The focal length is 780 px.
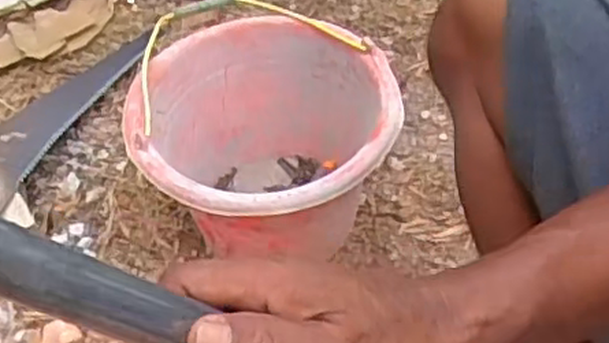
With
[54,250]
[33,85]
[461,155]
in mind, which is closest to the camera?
[54,250]

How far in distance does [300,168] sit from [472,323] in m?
0.689

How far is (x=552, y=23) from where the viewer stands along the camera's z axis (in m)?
0.488

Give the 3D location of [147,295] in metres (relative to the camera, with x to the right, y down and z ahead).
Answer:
(-0.061, 0.048, 0.301)

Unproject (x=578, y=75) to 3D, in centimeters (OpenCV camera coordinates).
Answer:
(16.7, -5.9, 48.4)

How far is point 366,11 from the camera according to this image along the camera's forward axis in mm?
1308

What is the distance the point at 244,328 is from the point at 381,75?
571mm

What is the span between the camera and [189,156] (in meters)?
1.014

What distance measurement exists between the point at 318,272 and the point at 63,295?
0.105m

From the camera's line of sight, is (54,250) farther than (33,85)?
No

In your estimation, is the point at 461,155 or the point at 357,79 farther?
the point at 357,79

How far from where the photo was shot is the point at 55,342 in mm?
883

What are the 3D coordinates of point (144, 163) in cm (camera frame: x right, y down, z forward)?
(-16.6, -0.9, 79.9)

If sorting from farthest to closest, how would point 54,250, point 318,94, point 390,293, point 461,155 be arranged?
1. point 318,94
2. point 461,155
3. point 390,293
4. point 54,250

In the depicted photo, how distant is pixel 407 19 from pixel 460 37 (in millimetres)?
776

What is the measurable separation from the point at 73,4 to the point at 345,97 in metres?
0.726

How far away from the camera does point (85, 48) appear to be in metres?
1.318

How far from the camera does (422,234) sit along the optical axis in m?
0.955

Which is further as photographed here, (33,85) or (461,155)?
(33,85)

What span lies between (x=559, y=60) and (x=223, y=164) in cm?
61.1

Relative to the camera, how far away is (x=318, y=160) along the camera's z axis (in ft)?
3.375

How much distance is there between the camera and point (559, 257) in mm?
360

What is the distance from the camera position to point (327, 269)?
0.331 m
